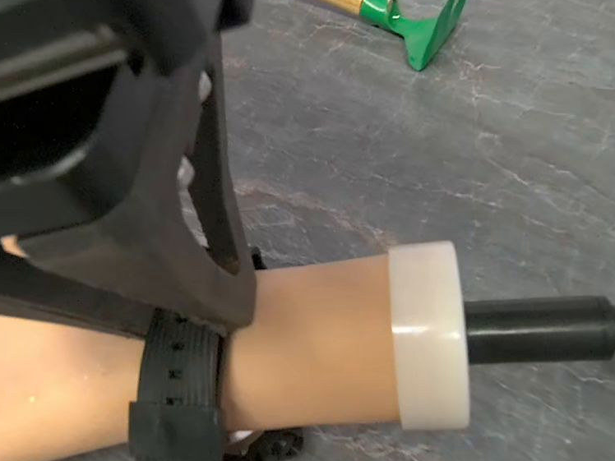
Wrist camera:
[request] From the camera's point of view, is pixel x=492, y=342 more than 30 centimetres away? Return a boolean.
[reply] false
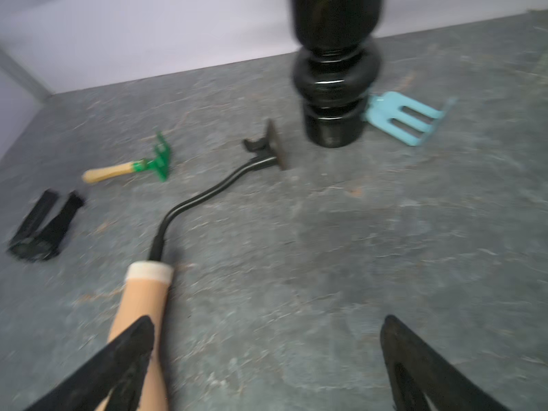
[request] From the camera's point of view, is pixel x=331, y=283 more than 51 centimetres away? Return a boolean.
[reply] false
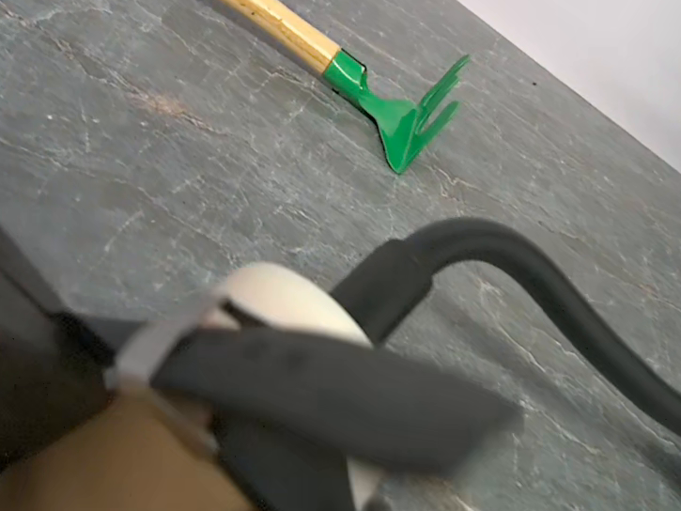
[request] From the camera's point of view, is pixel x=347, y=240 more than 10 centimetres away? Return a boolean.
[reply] true
